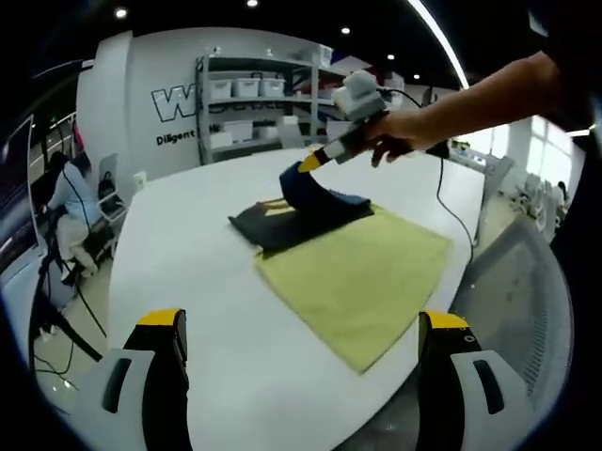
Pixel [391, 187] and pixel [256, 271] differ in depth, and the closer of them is pixel [256, 271].
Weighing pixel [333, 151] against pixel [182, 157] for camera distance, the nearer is pixel [333, 151].
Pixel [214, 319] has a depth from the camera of 8.7 inches.
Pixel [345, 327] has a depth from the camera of 8.6 inches.
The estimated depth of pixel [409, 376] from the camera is 5.9 inches.
